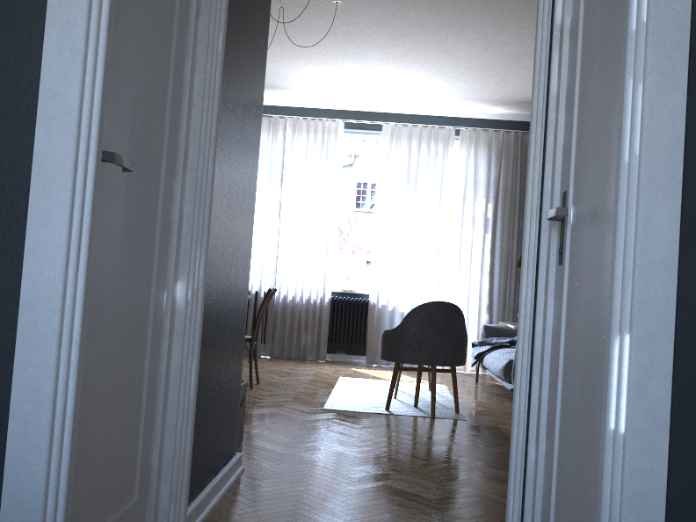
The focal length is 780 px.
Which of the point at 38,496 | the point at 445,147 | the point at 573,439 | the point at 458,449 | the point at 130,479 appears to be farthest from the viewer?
the point at 445,147

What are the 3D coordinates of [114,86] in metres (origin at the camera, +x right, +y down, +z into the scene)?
(-0.54, -0.40, 1.80)

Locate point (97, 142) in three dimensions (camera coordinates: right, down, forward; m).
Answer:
(-0.47, -0.22, 1.46)

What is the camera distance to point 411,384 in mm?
7249

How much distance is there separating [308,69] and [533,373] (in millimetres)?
5993

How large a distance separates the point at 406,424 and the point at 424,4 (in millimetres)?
3063

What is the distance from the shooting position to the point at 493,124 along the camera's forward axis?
9087 millimetres

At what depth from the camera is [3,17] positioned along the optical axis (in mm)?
1479

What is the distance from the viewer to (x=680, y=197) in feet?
4.50

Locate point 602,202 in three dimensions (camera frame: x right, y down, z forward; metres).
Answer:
(0.60, -0.14, 1.83)

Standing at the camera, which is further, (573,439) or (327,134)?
(327,134)

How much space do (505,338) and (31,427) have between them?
6207 millimetres

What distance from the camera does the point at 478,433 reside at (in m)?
4.91

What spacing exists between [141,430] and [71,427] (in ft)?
2.49

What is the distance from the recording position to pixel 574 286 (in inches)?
80.7

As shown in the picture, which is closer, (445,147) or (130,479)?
(130,479)

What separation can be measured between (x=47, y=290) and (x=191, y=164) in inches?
39.9

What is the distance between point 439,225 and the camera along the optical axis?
348 inches

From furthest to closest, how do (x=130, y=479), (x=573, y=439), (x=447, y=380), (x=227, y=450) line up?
(x=447, y=380)
(x=227, y=450)
(x=130, y=479)
(x=573, y=439)

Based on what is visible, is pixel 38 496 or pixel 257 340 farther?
pixel 257 340

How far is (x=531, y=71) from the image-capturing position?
286 inches

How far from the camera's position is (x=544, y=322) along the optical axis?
2273 millimetres

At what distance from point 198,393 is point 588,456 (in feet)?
4.62
